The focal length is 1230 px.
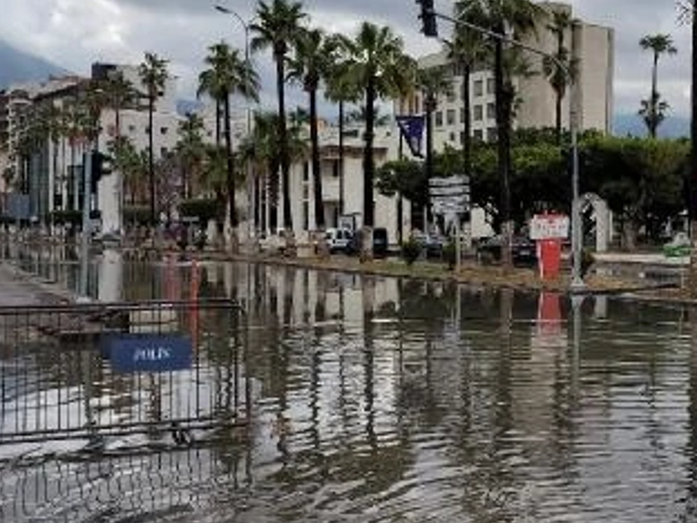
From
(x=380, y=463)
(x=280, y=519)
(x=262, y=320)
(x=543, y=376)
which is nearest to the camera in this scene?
(x=280, y=519)

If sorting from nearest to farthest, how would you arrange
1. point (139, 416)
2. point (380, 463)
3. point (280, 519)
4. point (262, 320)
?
point (280, 519) < point (380, 463) < point (139, 416) < point (262, 320)

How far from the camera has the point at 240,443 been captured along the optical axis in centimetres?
1153

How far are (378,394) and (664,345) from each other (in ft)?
24.9

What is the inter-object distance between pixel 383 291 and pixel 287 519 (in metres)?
31.0

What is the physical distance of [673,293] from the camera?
3251cm

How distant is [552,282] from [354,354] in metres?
20.6

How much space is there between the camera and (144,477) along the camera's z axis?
1024cm

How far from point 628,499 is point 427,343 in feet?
40.7

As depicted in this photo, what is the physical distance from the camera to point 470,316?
91.4 ft

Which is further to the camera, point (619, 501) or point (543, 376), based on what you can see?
point (543, 376)

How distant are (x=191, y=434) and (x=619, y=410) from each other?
15.0 feet

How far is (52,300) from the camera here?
3165 centimetres

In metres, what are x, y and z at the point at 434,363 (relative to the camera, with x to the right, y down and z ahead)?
(1.26, 1.49, 18.02)

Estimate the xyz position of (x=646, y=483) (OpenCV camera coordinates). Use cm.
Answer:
(232, 173, 939)

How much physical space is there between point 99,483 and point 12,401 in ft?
15.8

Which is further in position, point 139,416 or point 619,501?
point 139,416

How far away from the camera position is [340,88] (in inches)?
2411

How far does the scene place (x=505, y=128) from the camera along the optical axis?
4476 cm

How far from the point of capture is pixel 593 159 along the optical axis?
256 ft

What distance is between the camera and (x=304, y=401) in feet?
46.9

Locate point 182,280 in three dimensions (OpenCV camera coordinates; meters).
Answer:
(-6.37, 0.73, 48.20)
